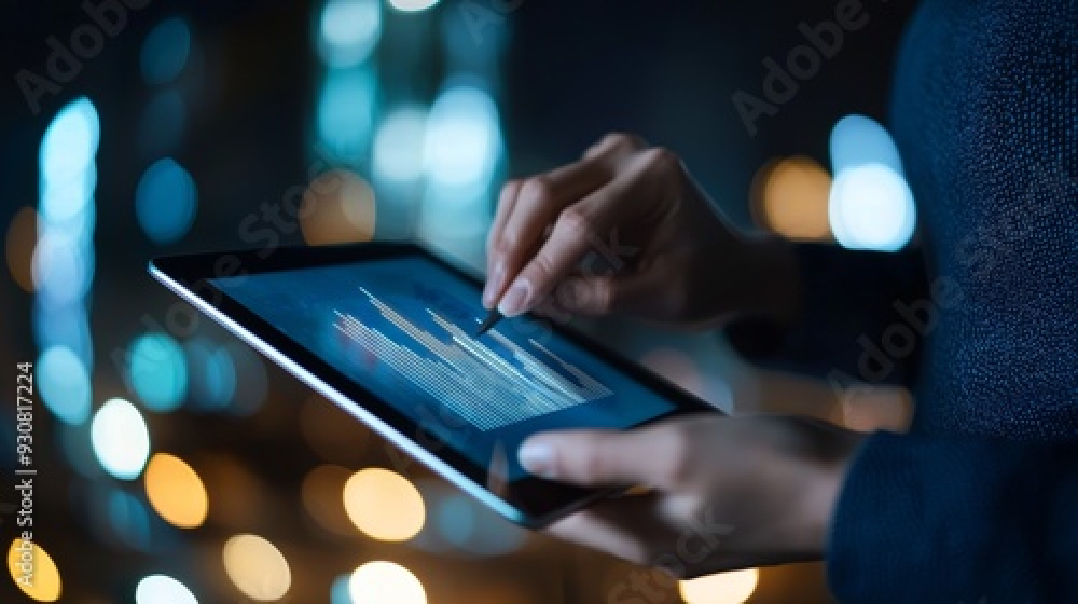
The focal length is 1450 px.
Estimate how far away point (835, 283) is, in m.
0.693
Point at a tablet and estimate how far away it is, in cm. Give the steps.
Pixel: (425, 359)
Edges: (154, 259), (645, 454)
Span in the image = √((645 - 154)² + (454 - 259)²) = 528 px
True span ≈ 21.0 cm
Depth = focal length · true span / span in the image = 1450 · 21.0 / 528 = 57.7 cm
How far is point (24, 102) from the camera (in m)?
0.831
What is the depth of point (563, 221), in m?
0.608
